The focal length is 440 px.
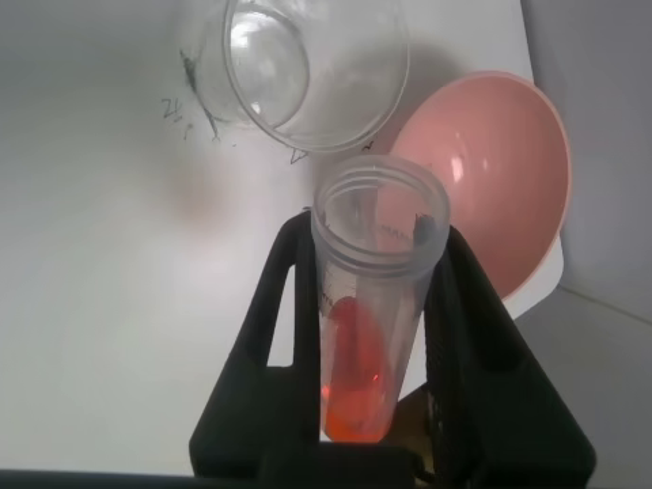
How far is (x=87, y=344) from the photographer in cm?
26.7

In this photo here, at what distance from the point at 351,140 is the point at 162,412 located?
0.223 meters

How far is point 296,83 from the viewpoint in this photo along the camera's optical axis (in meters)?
0.275

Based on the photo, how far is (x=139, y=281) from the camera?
27.0cm

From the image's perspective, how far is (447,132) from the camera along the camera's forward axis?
0.982 ft

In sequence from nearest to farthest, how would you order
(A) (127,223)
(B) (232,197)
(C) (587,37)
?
(A) (127,223) → (B) (232,197) → (C) (587,37)

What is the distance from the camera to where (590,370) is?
47.0cm

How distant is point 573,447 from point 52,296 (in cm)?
27.1

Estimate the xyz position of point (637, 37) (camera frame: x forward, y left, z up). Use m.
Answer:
(0.273, -0.196, 0.130)

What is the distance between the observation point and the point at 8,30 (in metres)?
0.215

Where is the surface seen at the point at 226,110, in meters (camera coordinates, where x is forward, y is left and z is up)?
(0.263, 0.059, 0.079)

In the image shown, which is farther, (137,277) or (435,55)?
(435,55)

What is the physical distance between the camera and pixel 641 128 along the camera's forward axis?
0.298 meters

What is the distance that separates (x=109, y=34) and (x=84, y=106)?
0.040m

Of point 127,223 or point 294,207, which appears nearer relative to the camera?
point 127,223

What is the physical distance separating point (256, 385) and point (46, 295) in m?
0.229

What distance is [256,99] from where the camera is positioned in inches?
10.52

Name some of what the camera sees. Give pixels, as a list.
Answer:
- red tube [367, 338]
